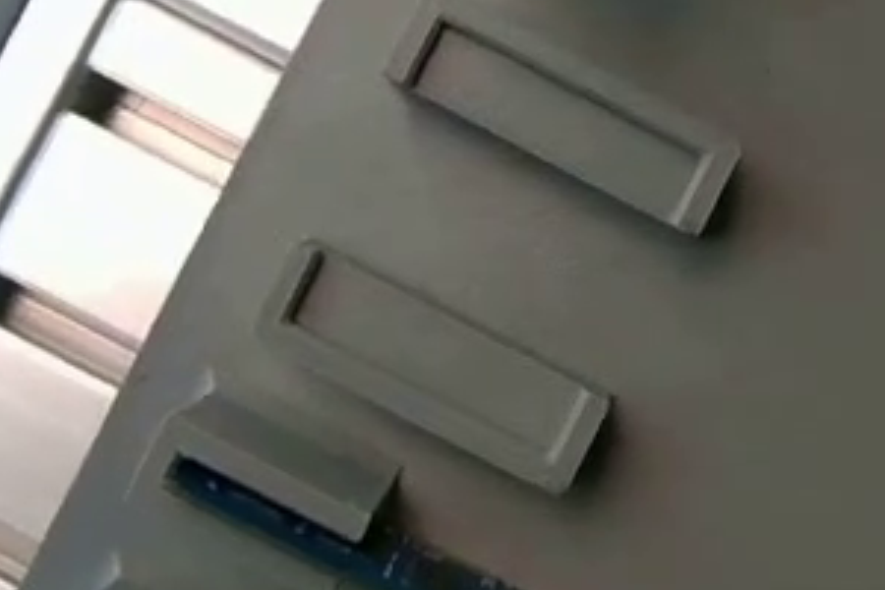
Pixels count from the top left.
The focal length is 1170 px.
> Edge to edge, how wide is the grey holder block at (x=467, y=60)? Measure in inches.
0.7
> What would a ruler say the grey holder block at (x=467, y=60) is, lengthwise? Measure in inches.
2.2
